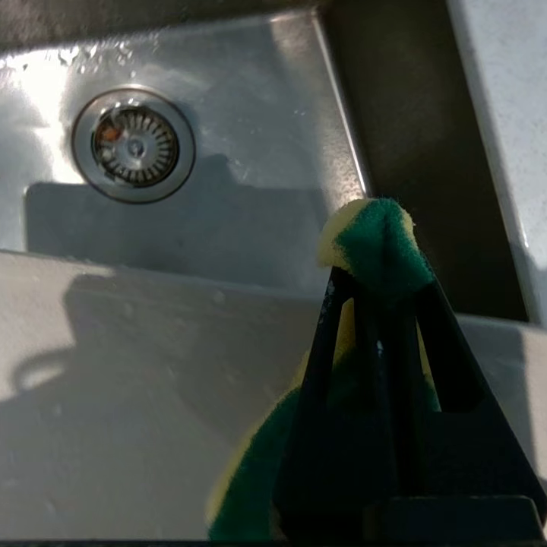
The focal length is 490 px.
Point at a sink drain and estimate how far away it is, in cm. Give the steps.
Location: (134, 135)
Edges: (73, 145), (194, 145)
Span in the image = 194 − 73 = 121 px
Real span ≈ 12.3 cm
Distance from the camera = focal length × real span / span in the image = 490 × 12.3 / 121 = 49.8 cm
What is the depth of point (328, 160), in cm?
58.8
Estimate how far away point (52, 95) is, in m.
0.51
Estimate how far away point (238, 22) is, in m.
0.57
